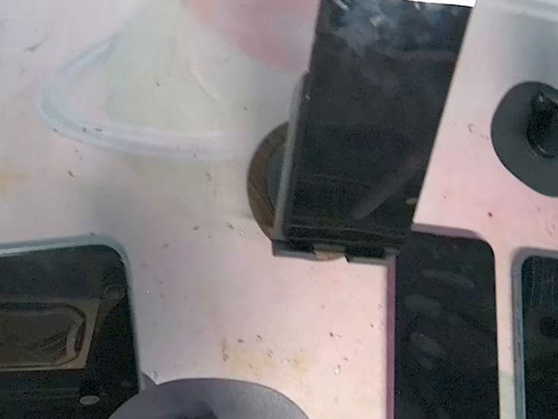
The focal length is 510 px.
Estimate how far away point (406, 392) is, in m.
0.317
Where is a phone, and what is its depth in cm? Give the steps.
Location: (442, 355)
Opposite edges: (391, 359), (497, 360)
Size in the image = √((497 - 391)² + (360 - 359)²) = 106 px
True size ≈ 7.2 cm
Depth = focal length × true size / size in the image = 510 × 7.2 / 106 = 34.6 cm
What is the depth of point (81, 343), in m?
0.195
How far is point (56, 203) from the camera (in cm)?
32.3
